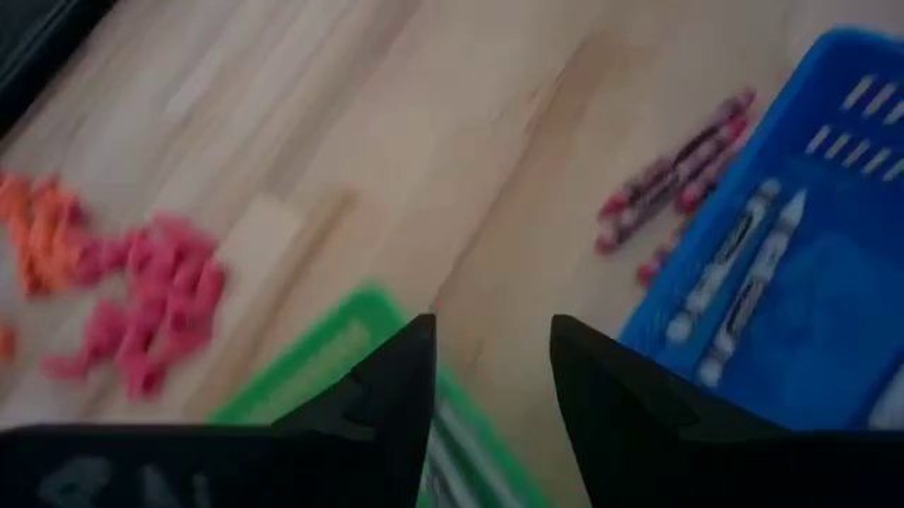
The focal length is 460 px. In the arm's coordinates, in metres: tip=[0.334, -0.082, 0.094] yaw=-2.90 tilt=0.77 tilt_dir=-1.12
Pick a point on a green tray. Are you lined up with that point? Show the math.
Green tray: at (365, 319)
Spot straight below the gripper: (525, 390)
Error right in the picture ≈ -0.056 m
Error up in the picture ≈ 0.021 m
Picture right, in the arm's axes = (cos(yaw), sin(yaw)) = (cos(-2.90), sin(-2.90)) = (-0.971, -0.239)
Picture up, in the arm's axes = (-sin(yaw), cos(yaw)) = (0.239, -0.971)
Move = error right · picture right + error up · picture up = -0.056 · (-0.971, -0.239) + 0.021 · (0.239, -0.971) = (0.059, -0.007) m
Goal = tip + move = (0.334, -0.082) + (0.059, -0.007) = (0.393, -0.089) m
Distance to move = √(0.059² + (-0.007)²) = 0.059 m
Lined up (within 0.02 m)? 0.059 ≥ 0.02, so no
